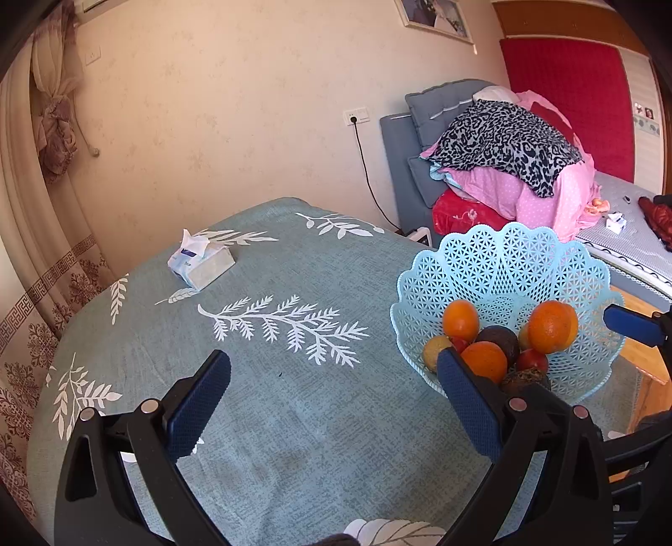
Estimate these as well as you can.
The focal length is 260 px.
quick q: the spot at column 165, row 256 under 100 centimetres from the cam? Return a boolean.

True

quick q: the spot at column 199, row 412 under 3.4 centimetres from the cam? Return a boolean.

False

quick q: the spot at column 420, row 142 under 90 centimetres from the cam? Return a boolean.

False

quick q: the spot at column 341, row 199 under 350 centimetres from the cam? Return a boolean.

True

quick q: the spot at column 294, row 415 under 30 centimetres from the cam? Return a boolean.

True

